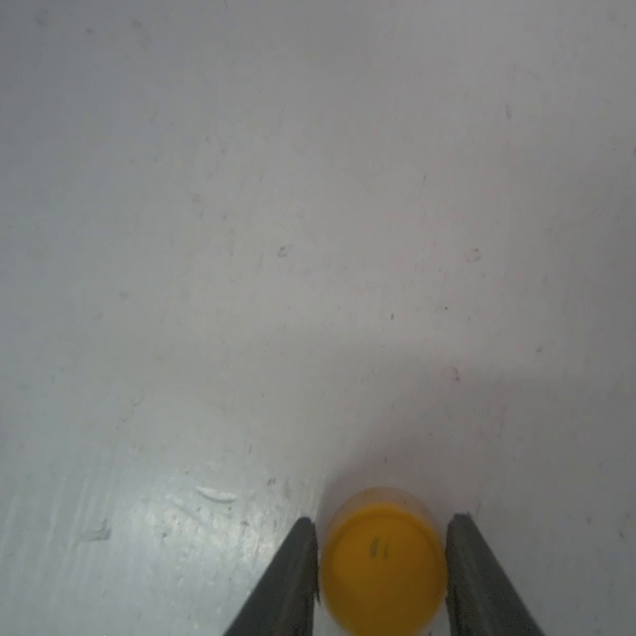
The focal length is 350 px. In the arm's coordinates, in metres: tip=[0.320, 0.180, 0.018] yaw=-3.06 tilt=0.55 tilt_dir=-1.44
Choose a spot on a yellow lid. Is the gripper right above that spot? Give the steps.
Yellow lid: at (381, 566)
Spot straight below the gripper: (382, 537)
Gap right in the picture ≈ 0.000 m
Gap up in the picture ≈ -0.003 m
Picture right, in the arm's axes = (cos(yaw), sin(yaw)) = (cos(-3.06), sin(-3.06)) = (-0.997, -0.082)
Picture up, in the arm's axes = (-sin(yaw), cos(yaw)) = (0.082, -0.997)
Move = gap right · picture right + gap up · picture up = 0.000 · (-0.997, -0.082) + (-0.003) · (0.082, -0.997) = (0.000, 0.003) m
Target = tip + move = (0.320, 0.180) + (0.000, 0.003) = (0.320, 0.183) m
Length of the move = √(0.000² + 0.003²) = 0.003 m
Lined up (within 0.02 m)? 0.003 < 0.02, so yes
